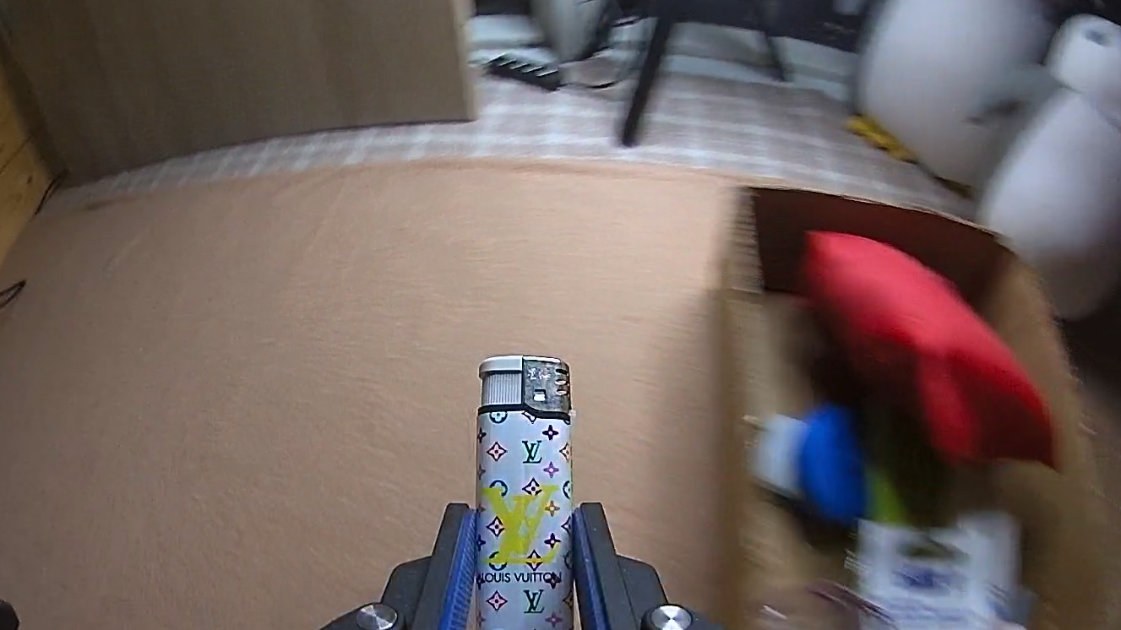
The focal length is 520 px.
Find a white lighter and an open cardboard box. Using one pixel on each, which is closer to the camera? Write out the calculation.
White lighter: pixel (524, 475), depth ≈ 10.9 cm
Open cardboard box: pixel (773, 339), depth ≈ 22.4 cm
Compare the depths: 10.9 < 22.4
Closer: white lighter
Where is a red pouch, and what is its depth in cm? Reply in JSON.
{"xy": [917, 355], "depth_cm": 12.9}
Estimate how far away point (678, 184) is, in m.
0.289
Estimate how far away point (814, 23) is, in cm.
32.3
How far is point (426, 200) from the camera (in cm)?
30.1
